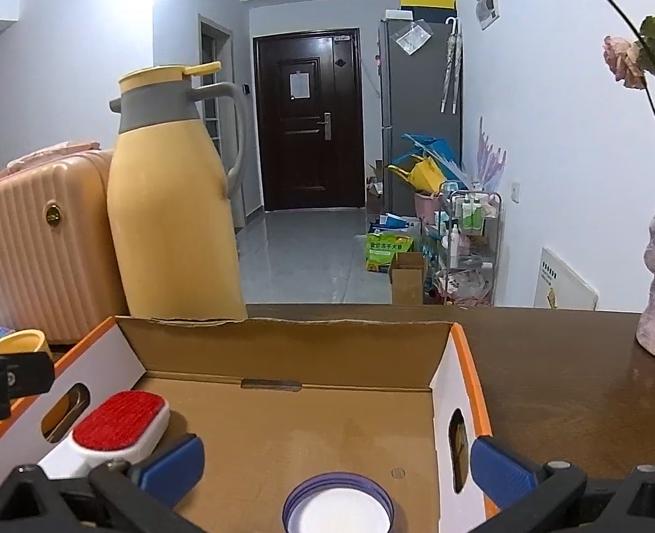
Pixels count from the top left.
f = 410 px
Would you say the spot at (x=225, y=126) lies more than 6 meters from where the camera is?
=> Nope
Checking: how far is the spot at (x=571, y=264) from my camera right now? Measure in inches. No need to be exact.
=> 43 inches
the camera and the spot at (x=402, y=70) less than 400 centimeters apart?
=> Yep
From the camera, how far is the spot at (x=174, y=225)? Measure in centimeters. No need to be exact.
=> 39 centimeters
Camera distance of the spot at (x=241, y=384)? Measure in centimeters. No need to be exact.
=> 37 centimeters
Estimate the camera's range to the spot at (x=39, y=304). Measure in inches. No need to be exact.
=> 17 inches
